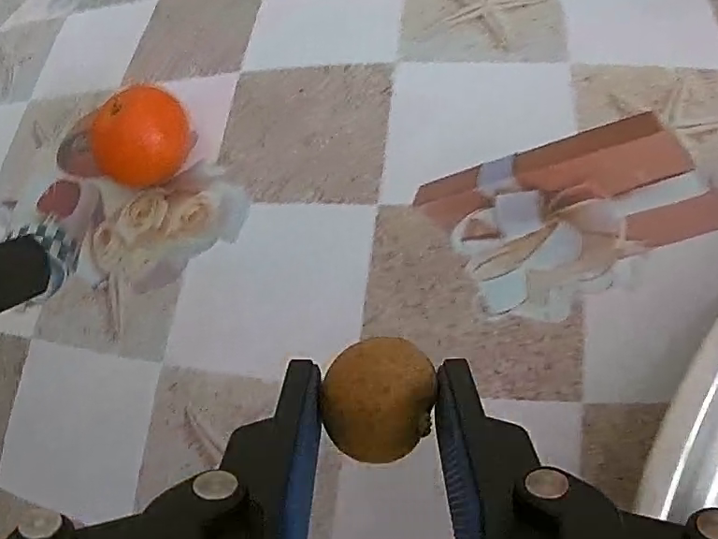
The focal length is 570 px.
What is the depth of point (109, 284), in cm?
20.1
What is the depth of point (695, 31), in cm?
19.7
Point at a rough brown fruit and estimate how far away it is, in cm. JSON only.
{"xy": [381, 382], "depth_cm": 11.0}
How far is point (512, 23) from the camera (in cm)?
21.5
